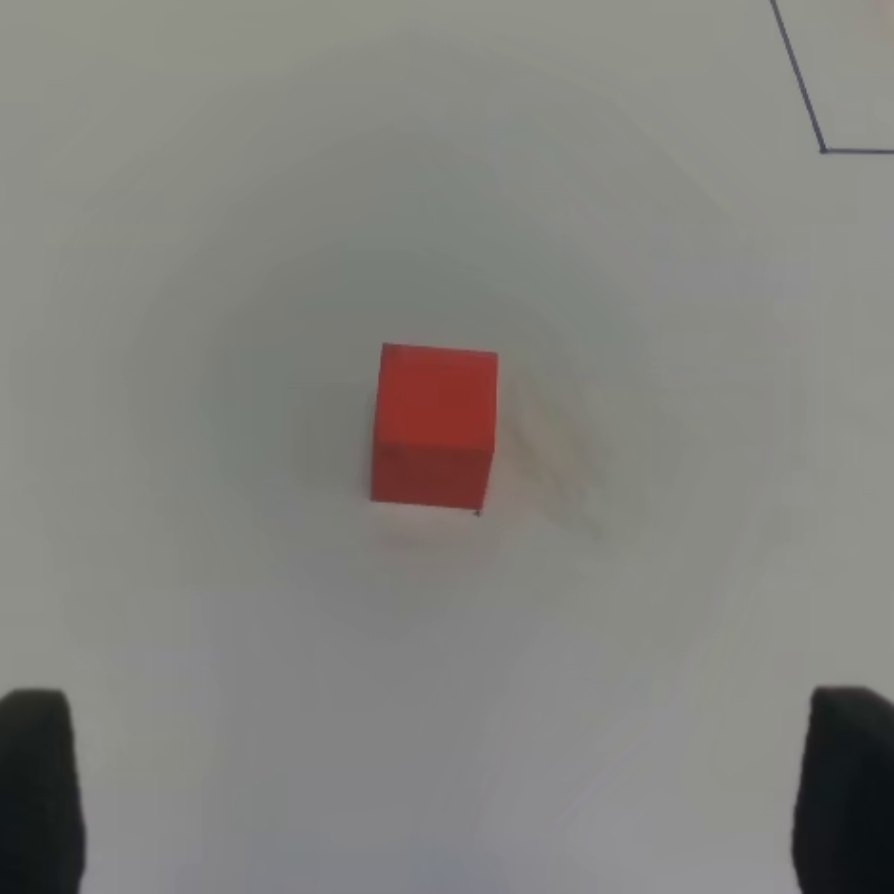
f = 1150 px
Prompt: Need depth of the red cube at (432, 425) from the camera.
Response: 35.4cm

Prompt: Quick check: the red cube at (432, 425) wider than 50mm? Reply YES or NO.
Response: NO

